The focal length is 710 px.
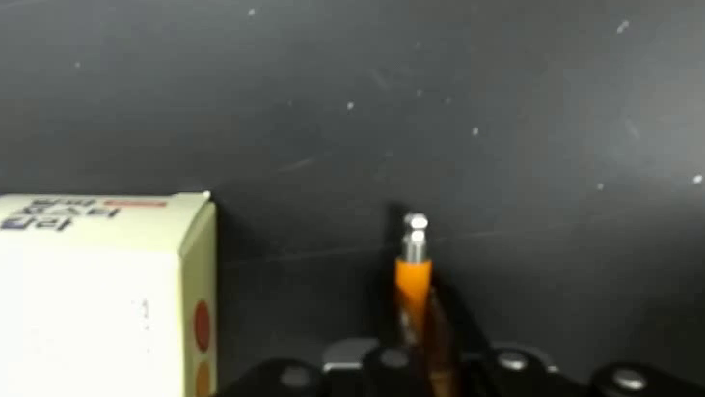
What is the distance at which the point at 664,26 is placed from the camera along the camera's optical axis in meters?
0.16

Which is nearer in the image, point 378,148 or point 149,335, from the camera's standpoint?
point 149,335

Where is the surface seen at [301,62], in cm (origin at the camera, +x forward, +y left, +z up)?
(16.1, 1.2, 3.0)

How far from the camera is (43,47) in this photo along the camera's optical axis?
6.20 inches

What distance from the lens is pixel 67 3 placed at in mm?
156

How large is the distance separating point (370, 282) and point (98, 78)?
0.08 metres

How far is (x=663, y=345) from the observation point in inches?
7.13

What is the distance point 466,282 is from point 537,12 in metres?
0.06

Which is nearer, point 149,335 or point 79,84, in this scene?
point 149,335

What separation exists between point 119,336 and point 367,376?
0.155 feet

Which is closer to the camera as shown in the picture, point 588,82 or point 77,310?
point 77,310

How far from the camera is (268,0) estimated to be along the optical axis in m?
0.16

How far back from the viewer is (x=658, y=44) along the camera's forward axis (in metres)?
0.16

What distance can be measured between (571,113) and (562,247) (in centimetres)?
3.2

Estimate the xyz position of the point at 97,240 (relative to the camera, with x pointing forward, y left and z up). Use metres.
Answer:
(0.129, 0.048, -0.008)

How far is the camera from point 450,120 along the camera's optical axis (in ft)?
0.54

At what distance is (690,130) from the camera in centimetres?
16.9

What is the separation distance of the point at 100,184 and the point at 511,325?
10.6 cm

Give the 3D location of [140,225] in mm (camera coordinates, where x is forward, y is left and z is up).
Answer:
(141, 43, -5)

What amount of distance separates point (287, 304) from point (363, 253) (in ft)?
0.07

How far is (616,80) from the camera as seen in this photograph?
0.17 meters
